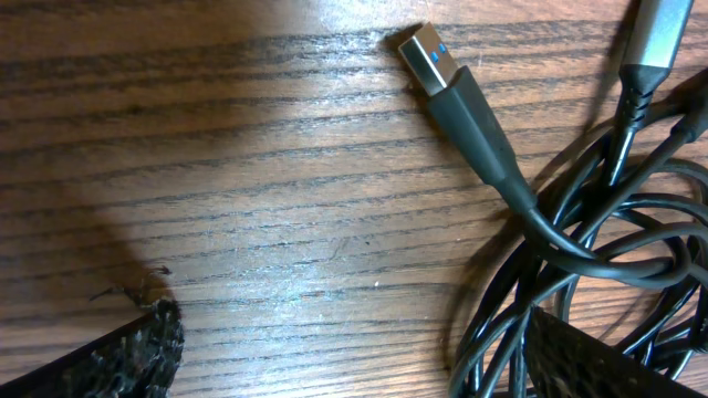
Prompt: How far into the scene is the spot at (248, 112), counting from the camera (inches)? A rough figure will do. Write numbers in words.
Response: Three inches.

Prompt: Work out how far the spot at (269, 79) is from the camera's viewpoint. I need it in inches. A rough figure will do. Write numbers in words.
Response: Three inches.

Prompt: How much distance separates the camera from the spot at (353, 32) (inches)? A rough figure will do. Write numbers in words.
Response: Three inches.

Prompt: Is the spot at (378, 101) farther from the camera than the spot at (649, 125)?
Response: No.

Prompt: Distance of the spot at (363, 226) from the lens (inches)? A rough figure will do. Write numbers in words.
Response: Four inches.

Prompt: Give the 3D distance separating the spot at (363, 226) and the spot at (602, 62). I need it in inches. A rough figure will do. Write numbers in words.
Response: Three inches.

